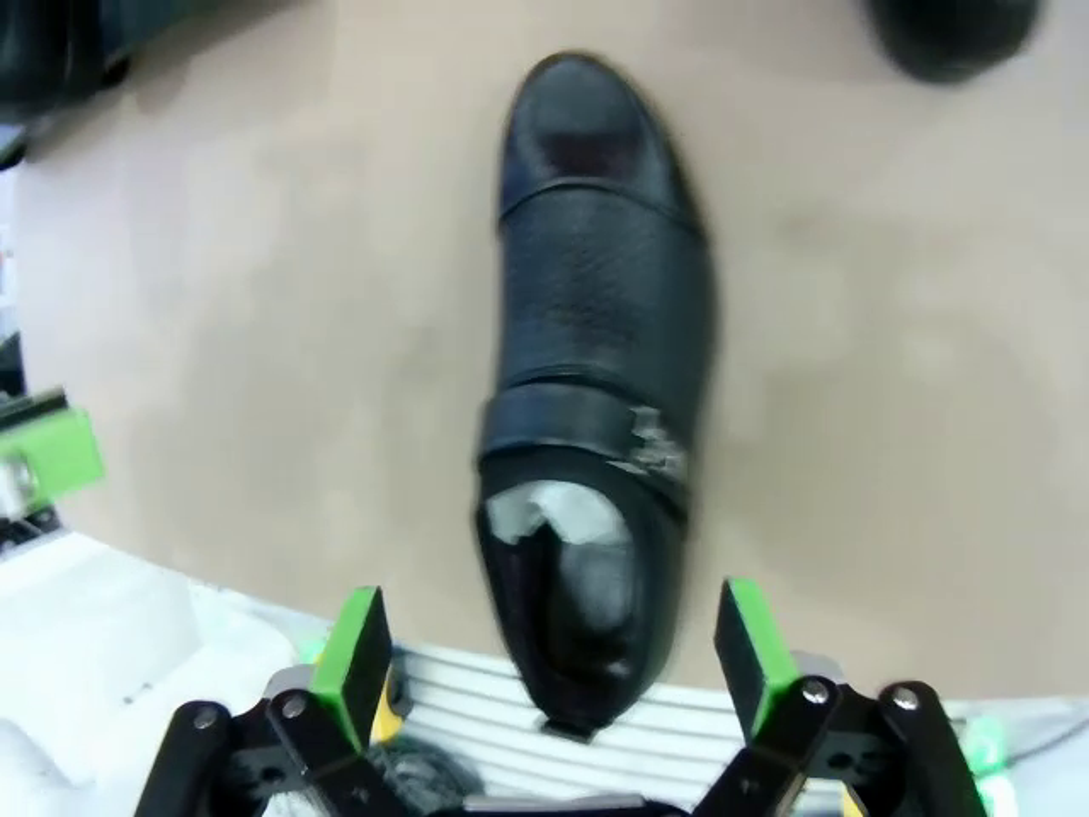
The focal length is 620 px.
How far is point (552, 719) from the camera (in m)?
0.215
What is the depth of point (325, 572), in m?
0.374
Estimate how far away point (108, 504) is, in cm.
46.6
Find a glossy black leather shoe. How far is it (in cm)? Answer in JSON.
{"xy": [587, 434], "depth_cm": 19.4}
